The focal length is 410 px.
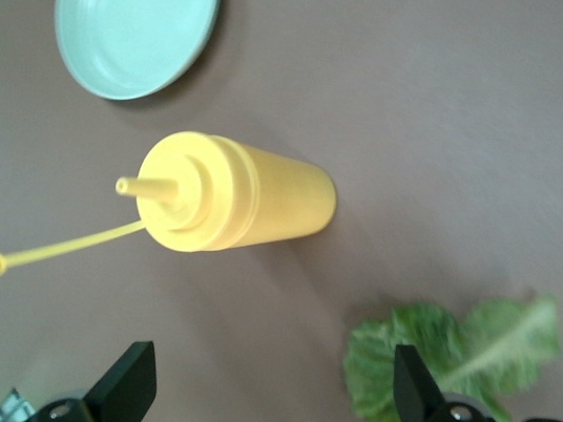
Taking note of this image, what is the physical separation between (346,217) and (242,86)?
0.16 meters

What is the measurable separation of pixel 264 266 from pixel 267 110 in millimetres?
142

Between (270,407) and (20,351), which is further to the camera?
(20,351)

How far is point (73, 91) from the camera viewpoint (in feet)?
1.55

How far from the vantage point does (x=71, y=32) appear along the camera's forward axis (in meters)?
0.45

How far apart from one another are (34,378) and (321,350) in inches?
14.50

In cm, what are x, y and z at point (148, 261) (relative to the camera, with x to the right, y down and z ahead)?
(-13.6, 5.2, 42.7)

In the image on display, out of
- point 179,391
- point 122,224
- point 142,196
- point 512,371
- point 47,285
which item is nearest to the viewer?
point 142,196

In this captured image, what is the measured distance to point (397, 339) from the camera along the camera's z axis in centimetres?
30.6

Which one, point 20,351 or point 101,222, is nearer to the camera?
point 101,222

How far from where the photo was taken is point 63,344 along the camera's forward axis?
1.570ft

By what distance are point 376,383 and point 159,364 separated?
0.741 ft

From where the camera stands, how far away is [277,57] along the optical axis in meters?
0.37

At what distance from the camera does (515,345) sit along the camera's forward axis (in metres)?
0.27

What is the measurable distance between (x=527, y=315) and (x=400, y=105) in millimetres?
180

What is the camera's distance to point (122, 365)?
0.438 ft

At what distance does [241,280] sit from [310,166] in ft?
0.43

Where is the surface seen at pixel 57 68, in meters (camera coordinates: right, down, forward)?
(-0.260, -0.166, 0.483)

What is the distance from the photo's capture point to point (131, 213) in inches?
17.19

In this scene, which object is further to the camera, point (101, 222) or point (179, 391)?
point (101, 222)

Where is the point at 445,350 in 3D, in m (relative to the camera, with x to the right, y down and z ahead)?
(0.124, 0.105, 0.300)

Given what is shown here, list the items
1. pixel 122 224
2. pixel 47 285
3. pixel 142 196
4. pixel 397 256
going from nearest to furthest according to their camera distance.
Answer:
pixel 142 196 < pixel 397 256 < pixel 122 224 < pixel 47 285

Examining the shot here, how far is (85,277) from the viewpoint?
464 mm
